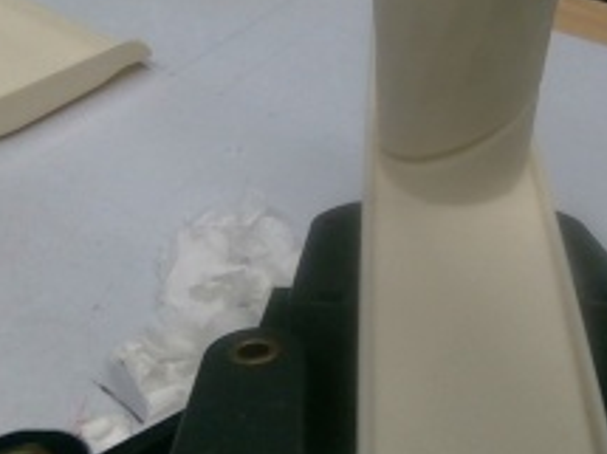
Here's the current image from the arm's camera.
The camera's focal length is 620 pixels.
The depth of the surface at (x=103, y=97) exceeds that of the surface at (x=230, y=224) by 7.2 centimeters.
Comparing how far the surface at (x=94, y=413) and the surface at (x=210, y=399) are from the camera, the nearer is the surface at (x=210, y=399).
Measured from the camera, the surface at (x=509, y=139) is 9.0 centimeters away.
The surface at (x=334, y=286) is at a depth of 8.6 centimeters.
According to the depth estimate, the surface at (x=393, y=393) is 7.2 centimeters from the camera.
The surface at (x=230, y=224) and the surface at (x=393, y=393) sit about 15.6 centimeters from each other.
